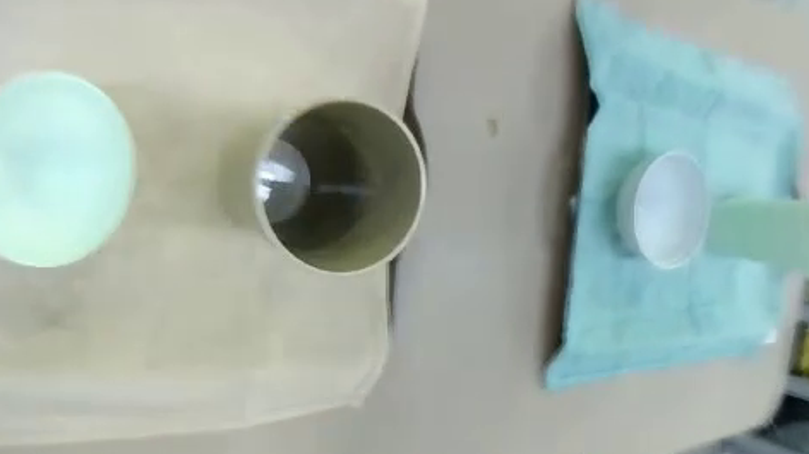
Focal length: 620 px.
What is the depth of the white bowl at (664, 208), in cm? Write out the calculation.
True span ≈ 11.4 cm
Edge pixels: (663, 155), (663, 268)
Span in pixels = 268 - 155 = 113 px
Depth = focal length · true span / span in pixels = 620 · 11.4 / 113 = 62.5 cm
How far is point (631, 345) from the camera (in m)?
0.620
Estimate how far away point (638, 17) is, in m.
0.591
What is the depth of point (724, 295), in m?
0.710
